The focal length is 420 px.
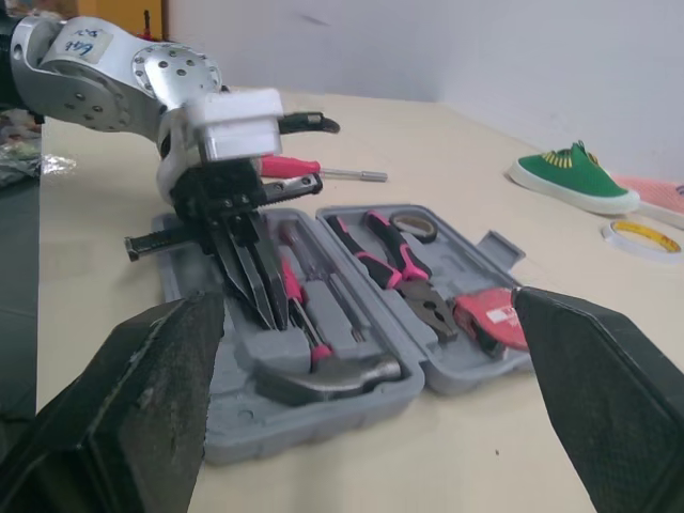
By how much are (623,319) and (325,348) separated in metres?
0.171

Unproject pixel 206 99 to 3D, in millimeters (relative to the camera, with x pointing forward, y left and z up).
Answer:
(189, 62, 69)

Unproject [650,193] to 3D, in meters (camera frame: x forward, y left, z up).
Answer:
(0.576, -0.422, 0.082)

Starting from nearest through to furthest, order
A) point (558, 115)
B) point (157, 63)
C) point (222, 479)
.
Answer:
1. point (222, 479)
2. point (157, 63)
3. point (558, 115)

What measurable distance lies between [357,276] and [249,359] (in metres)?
0.102

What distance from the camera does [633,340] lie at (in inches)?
2.62

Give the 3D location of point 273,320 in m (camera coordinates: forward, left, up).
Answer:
(0.235, 0.040, -0.037)

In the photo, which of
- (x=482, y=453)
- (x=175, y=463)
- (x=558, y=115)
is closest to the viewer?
(x=175, y=463)

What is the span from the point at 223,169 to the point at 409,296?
0.143m

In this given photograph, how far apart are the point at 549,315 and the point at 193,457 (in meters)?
0.074

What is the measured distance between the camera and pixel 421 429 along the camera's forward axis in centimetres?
21.4

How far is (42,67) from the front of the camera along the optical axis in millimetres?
250

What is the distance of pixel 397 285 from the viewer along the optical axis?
0.960 feet

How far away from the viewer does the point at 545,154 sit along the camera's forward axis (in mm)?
581

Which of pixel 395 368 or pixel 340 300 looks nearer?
pixel 395 368

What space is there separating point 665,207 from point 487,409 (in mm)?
514

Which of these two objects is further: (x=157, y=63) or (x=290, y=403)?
(x=157, y=63)

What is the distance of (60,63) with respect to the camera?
0.806 feet

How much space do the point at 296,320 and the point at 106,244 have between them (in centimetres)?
15.2

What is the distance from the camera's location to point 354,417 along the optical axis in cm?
19.7

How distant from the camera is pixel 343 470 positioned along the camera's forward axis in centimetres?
18.8

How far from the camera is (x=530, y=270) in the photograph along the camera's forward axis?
1.252ft

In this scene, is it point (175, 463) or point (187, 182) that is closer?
point (175, 463)
